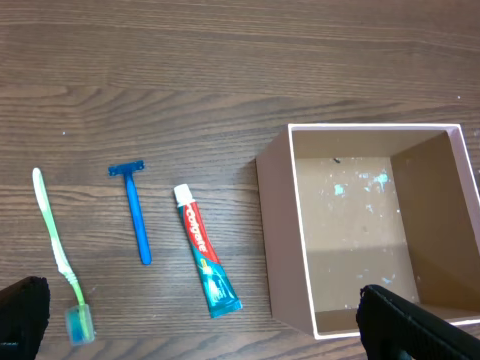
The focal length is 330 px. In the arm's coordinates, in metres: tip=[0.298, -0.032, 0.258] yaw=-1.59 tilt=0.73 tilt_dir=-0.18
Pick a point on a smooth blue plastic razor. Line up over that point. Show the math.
Smooth blue plastic razor: at (124, 169)
Where the gripper would land: (164, 276)
Error right in the image ≈ -0.049 m
Error up in the image ≈ 0.114 m
Image right, in the arm's axes = (cos(yaw), sin(yaw)) = (cos(-1.59), sin(-1.59)) = (-0.019, -1.000)
Image up, in the arm's axes = (-sin(yaw), cos(yaw)) = (1.000, -0.019)
Move = error right × image right + error up × image up = -0.049 × (-0.019, -1.000) + 0.114 × (1.000, -0.019) = (0.115, 0.047) m
New position = tip + move = (0.298, -0.032) + (0.115, 0.047) = (0.413, 0.015) m
Distance to move = √(0.115² + 0.047²) = 0.124 m
Already lined up (within 0.02 m)? 0.124 ≥ 0.02, so no
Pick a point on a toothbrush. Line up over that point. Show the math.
Toothbrush: at (77, 314)
Where the gripper would land: (164, 276)
Error right in the image ≈ -0.084 m
Error up in the image ≈ -0.038 m
Image right, in the arm's axes = (cos(yaw), sin(yaw)) = (cos(-1.59), sin(-1.59)) = (-0.019, -1.000)
Image up, in the arm's axes = (-sin(yaw), cos(yaw)) = (1.000, -0.019)
Move = error right × image right + error up × image up = -0.084 × (-0.019, -1.000) + (-0.038) × (1.000, -0.019) = (-0.036, 0.085) m
New position = tip + move = (0.298, -0.032) + (-0.036, 0.085) = (0.262, 0.053) m
Distance to move = √((-0.036)² + 0.085²) = 0.092 m
Already lined up (within 0.02 m)? 0.092 ≥ 0.02, so no
